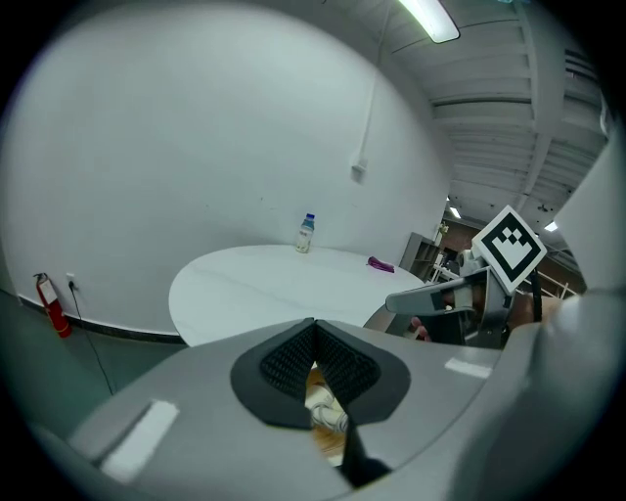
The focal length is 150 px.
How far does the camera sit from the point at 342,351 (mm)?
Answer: around 75mm
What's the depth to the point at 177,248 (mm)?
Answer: around 563mm
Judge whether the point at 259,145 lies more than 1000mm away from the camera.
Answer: nope
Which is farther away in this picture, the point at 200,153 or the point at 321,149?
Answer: the point at 321,149
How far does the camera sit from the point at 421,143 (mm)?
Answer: around 1126mm
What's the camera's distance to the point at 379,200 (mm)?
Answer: around 1070mm
